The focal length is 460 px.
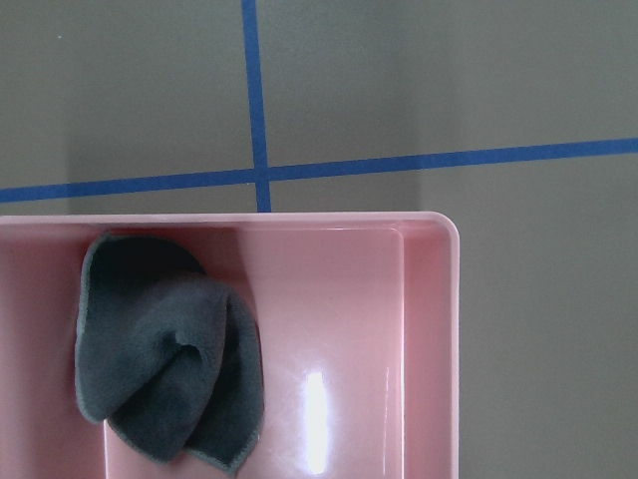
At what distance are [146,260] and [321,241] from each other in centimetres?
12.2

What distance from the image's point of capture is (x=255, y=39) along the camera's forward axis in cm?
32.5

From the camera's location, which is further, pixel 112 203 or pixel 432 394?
pixel 112 203

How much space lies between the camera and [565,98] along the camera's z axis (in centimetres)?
32.2

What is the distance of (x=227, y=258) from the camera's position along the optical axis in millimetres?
331

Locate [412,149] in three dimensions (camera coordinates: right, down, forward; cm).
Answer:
(6.5, -6.3, 32.6)

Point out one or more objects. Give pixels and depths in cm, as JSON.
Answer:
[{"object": "dark grey cloth", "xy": [169, 349], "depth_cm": 28.1}, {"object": "pink bin", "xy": [428, 349], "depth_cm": 27.6}]

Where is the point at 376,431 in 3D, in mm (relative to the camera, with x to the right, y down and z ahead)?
(41, 141, 336)

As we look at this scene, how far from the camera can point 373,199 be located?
329 mm

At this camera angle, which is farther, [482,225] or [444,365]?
[482,225]

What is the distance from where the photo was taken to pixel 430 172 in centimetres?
32.7

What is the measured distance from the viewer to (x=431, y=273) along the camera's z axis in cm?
26.8

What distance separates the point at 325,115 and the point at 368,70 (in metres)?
0.043

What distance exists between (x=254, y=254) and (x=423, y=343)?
0.429ft

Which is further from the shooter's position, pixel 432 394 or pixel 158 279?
pixel 158 279

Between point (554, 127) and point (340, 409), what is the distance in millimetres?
252

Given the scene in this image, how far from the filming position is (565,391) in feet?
1.100

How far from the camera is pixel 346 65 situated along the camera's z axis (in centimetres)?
32.4
